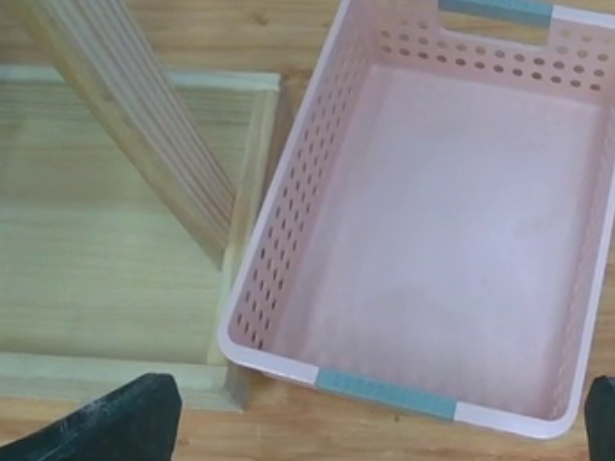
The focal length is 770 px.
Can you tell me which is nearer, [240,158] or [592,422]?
[592,422]

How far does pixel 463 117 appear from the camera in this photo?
1.938ft

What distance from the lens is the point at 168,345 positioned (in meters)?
0.540

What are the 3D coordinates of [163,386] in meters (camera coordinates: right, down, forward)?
(-0.026, 0.029, 0.145)

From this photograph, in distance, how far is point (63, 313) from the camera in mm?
564

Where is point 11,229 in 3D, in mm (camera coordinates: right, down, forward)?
(-215, 1, 602)

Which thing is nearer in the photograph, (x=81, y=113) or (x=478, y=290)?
(x=478, y=290)

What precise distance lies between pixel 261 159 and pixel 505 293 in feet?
0.628

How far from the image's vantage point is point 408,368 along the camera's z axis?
1.663ft

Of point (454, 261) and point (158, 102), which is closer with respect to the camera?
point (158, 102)

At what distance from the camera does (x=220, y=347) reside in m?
0.479

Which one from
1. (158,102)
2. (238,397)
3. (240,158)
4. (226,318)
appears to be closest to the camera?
(158,102)

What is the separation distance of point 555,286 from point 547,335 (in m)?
0.036

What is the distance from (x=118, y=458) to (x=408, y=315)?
16.35 inches

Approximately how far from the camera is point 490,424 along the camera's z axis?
40.0 centimetres

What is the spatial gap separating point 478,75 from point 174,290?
0.281m

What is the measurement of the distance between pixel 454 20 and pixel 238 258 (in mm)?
266

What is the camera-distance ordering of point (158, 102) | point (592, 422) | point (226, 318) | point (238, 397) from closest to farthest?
1. point (592, 422)
2. point (158, 102)
3. point (226, 318)
4. point (238, 397)

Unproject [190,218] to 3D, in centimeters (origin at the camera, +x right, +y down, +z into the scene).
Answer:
(-6.7, -0.6, 46.9)

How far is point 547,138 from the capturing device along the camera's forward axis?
22.42 inches

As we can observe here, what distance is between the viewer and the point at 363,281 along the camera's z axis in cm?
54.2

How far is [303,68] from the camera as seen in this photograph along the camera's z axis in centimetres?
63.6

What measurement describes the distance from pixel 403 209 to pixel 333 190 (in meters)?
0.055
